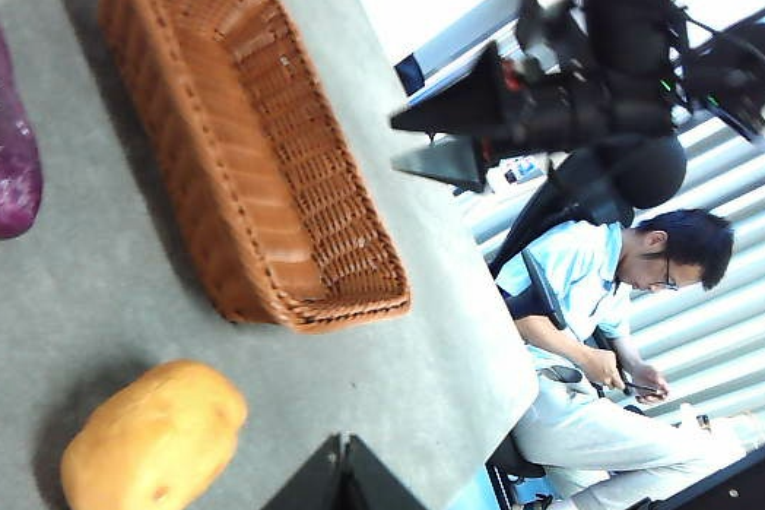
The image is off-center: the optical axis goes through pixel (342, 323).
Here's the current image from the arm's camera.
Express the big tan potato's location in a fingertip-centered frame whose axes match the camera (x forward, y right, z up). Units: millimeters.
(125, -75, -21)
